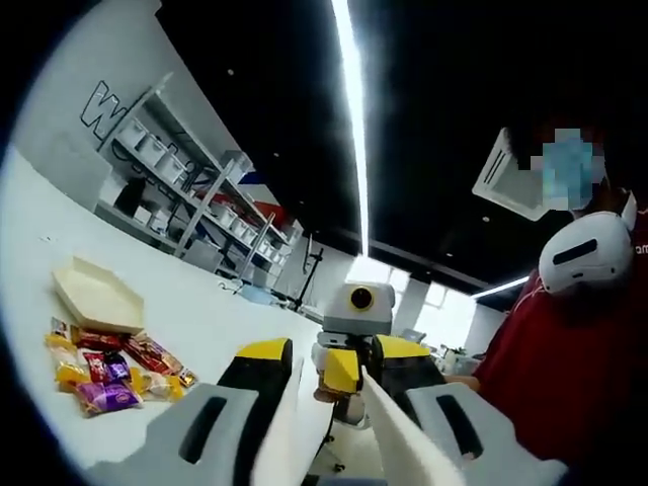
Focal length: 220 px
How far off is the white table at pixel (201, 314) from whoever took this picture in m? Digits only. 0.52
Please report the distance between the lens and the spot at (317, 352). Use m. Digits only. 0.18
